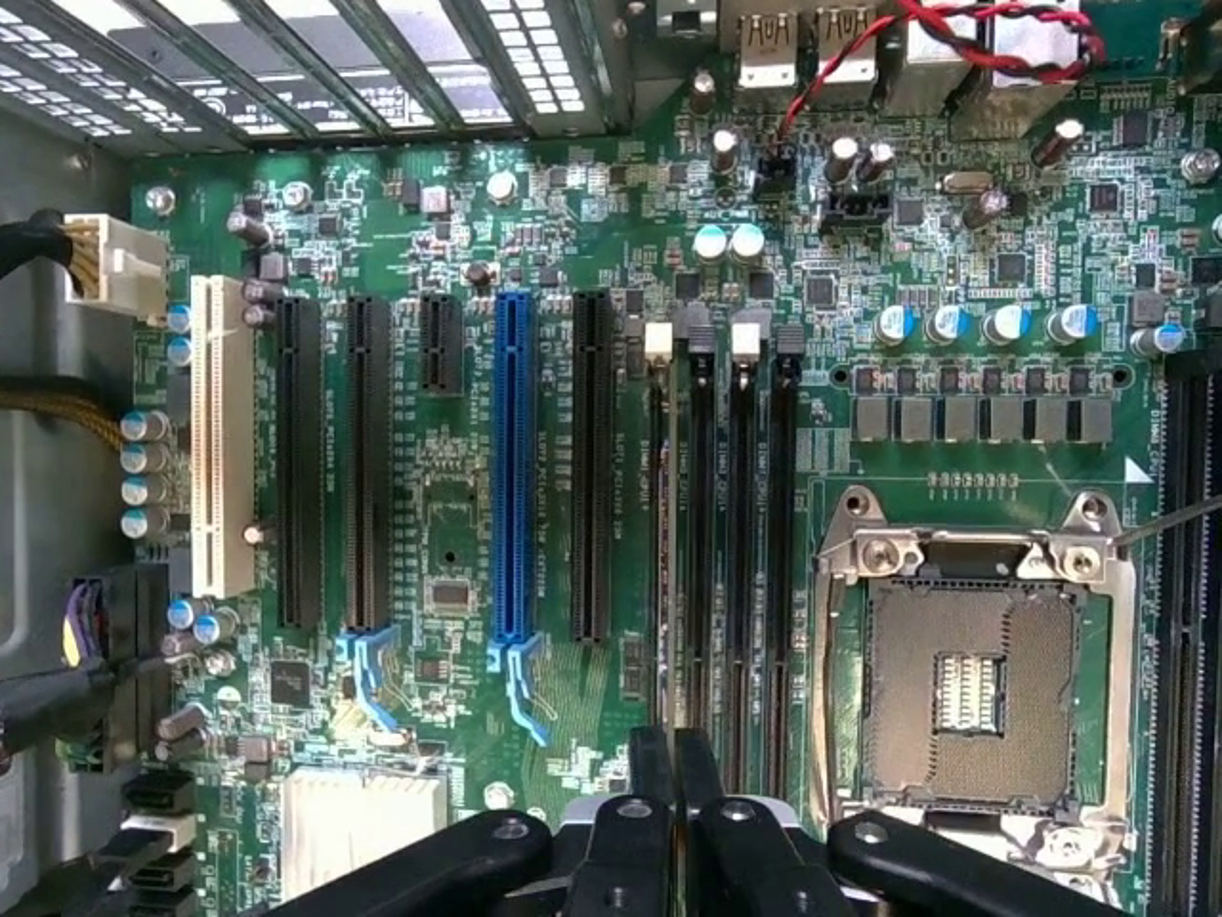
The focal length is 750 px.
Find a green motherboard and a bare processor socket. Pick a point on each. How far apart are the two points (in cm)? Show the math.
Green motherboard: pixel (449, 507), depth ≈ 20.6 cm
Bare processor socket: pixel (963, 686), depth ≈ 18.8 cm
Difference across the image ≈ 14.0 cm
Depth difference = 20.6 - 18.8 = 1.8 cm
Straight-line distance = √(difference across the image² + depth difference²) = √(14.0² + 1.8²) = 14.1 cm
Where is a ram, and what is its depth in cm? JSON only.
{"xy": [661, 556], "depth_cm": 19.5}
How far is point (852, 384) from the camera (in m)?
0.190
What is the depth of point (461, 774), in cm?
20.7
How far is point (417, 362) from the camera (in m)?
0.205
